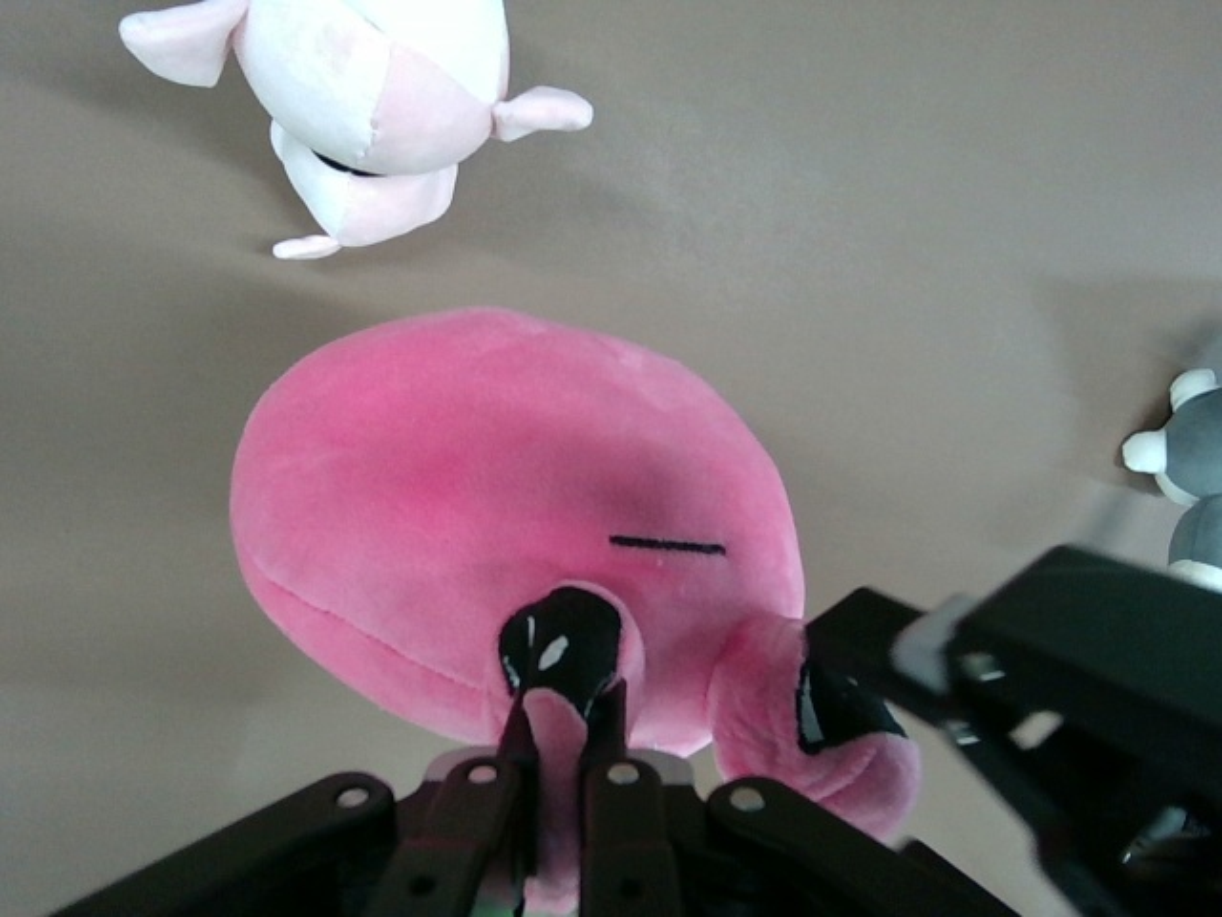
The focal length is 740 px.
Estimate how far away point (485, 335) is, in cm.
19.7
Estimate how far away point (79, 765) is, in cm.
48.1
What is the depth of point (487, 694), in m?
0.15
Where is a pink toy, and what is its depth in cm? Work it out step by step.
Pixel: (447, 469)
Endpoints: (445, 733), (761, 446)
Span in pixels = sqrt((761 - 445)^2 + (733 - 446)^2) = 427 px
Real span: about 10.5 cm
Distance from the camera = focal length * real span / span in pixels = 740 * 10.5 / 427 = 18.2 cm
